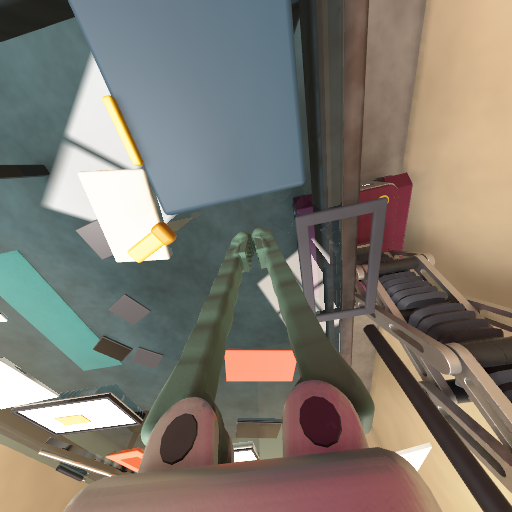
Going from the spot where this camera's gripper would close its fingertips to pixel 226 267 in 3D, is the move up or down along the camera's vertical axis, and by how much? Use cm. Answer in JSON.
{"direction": "down", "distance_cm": 2.1}

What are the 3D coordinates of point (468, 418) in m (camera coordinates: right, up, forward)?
(0.400, -0.306, 0.338)

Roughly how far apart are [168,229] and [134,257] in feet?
0.206

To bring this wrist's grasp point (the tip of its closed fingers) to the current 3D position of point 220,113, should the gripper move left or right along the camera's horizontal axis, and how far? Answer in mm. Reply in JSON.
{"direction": "left", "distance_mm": 33}

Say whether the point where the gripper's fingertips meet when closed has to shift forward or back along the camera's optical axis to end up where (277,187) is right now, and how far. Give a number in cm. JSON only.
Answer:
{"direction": "forward", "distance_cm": 3.9}

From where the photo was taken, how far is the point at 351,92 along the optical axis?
9.43 inches

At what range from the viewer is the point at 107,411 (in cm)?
53.3

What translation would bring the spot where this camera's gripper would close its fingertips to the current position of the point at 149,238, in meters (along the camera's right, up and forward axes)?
(-0.130, 0.009, 0.051)

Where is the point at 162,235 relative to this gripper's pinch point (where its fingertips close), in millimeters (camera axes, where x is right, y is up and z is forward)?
(-111, 12, 45)

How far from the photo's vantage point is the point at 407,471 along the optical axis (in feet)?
0.083

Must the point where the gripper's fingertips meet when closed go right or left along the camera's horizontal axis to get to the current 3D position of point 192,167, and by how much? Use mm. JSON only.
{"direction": "left", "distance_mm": 68}

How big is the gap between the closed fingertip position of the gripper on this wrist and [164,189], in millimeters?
129

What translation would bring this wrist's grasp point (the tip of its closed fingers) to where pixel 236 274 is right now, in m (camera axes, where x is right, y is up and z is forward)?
(-0.011, -0.025, -0.052)

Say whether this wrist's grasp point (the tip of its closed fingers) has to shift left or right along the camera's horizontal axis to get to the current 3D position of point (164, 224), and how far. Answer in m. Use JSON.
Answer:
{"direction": "left", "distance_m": 0.110}

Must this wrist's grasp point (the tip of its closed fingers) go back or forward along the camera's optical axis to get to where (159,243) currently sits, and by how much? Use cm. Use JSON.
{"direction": "forward", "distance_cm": 5.4}

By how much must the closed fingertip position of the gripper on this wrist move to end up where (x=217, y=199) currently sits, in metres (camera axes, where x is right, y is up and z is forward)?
(-0.044, 0.055, 0.044)

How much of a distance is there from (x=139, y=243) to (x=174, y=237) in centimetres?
4.6

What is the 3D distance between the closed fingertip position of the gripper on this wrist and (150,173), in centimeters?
14.4

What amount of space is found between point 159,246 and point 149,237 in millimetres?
16

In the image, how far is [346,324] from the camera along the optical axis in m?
0.441
